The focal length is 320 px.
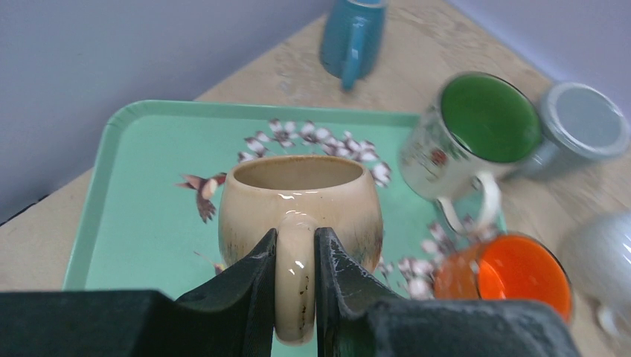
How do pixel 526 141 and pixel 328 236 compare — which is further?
pixel 526 141

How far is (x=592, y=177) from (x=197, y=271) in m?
0.507

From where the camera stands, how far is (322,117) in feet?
1.298

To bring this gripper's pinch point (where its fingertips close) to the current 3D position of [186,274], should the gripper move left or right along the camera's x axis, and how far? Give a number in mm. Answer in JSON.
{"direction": "left", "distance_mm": 125}

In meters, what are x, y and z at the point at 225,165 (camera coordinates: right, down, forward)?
(-0.108, -0.018, 0.361)

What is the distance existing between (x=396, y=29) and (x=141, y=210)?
0.425 m

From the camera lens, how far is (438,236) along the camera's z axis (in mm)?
360

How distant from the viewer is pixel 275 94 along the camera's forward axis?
410 millimetres

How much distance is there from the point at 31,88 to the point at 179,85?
0.149 metres

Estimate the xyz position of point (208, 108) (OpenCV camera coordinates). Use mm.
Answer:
(-132, -86, 376)

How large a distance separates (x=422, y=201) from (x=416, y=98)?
0.150 metres

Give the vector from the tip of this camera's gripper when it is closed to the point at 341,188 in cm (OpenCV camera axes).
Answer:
(1.8, -2.2, 1.1)

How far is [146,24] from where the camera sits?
0.309 m

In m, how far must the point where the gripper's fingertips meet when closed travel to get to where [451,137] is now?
0.193

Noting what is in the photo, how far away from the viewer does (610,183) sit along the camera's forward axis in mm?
422

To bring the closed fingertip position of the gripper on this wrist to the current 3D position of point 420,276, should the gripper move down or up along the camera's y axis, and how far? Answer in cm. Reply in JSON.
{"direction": "down", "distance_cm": 7.6}

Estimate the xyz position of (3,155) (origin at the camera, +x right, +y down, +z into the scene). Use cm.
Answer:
(-29.9, -2.5, 29.9)

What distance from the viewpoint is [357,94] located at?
425 millimetres

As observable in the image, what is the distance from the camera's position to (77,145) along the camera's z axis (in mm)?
347

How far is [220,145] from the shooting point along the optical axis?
37.0cm

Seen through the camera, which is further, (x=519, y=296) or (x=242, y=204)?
(x=519, y=296)

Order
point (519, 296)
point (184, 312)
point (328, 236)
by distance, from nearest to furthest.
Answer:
point (184, 312) < point (328, 236) < point (519, 296)

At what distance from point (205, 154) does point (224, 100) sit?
0.078 m

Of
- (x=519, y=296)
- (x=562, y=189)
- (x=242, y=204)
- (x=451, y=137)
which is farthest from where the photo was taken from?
(x=562, y=189)

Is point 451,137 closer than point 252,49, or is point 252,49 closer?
point 451,137

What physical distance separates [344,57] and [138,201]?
0.948 ft

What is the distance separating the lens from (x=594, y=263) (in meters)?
0.324
